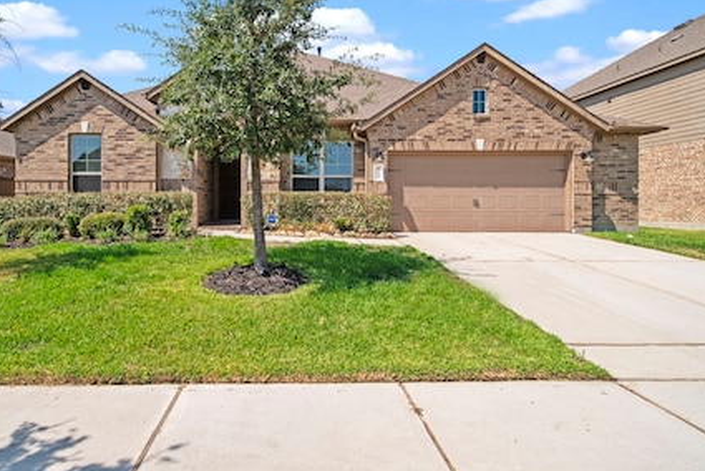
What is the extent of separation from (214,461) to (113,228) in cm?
981

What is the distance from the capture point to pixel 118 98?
537 inches

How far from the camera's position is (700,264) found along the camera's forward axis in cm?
1086

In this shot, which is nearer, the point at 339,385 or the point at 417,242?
the point at 339,385

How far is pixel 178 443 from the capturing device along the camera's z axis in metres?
3.36

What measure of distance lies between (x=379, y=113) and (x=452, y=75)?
2.44 metres

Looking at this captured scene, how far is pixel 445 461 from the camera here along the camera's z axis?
3363 mm

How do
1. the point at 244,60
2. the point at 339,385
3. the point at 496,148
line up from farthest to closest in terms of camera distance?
the point at 496,148 > the point at 244,60 > the point at 339,385

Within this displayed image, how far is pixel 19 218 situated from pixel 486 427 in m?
12.5

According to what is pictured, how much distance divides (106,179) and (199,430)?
12.3 metres

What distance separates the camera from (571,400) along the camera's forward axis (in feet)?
14.4

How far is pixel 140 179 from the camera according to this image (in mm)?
13934

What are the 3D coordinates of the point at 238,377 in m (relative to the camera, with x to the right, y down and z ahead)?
(-1.01, 1.23, 4.48)

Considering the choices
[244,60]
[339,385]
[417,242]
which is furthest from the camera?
[417,242]

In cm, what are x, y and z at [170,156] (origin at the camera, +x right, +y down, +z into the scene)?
(-543, -234, 1448)

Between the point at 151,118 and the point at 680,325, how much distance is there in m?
12.3

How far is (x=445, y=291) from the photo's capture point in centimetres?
738

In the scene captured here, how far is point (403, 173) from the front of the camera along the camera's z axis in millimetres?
14898

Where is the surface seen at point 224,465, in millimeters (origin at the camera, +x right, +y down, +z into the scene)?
(-786, 1383, 3151)

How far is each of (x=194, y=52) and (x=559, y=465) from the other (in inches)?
241

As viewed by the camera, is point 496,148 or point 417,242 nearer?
point 417,242

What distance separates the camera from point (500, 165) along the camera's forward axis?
15.3 m

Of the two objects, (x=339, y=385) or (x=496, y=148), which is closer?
(x=339, y=385)
